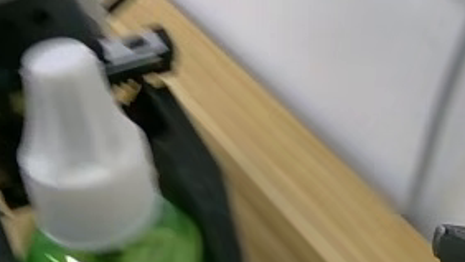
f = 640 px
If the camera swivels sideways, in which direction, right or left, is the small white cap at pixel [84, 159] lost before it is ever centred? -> right
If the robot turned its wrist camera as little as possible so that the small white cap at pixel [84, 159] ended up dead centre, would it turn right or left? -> left
